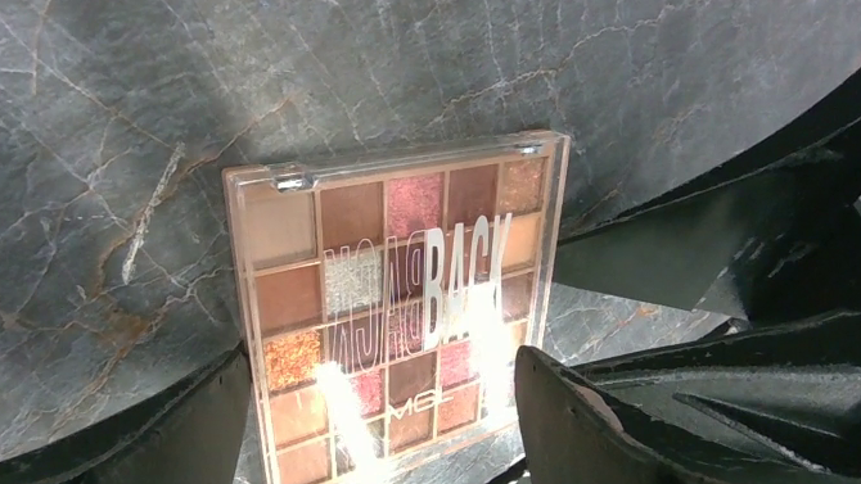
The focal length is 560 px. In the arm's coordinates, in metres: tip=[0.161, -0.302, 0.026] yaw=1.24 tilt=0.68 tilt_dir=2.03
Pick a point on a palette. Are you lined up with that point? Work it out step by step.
Palette: at (393, 245)
Spot straight below the gripper: (352, 337)
Gap right in the image ≈ 0.013 m
Gap up in the image ≈ 0.026 m
Image right, in the arm's axes = (cos(yaw), sin(yaw)) = (cos(1.24), sin(1.24)) = (0.325, 0.946)
Image up, in the arm's axes = (-sin(yaw), cos(yaw)) = (-0.946, 0.325)
Move = gap right × image right + gap up × image up = 0.013 × (0.325, 0.946) + 0.026 × (-0.946, 0.325) = (-0.020, 0.021) m
Target = tip + move = (0.161, -0.302) + (-0.020, 0.021) = (0.141, -0.281) m
Length of the move = √((-0.020)² + 0.021²) = 0.029 m
Lined up (within 0.02 m)? 0.029 ≥ 0.02, so no
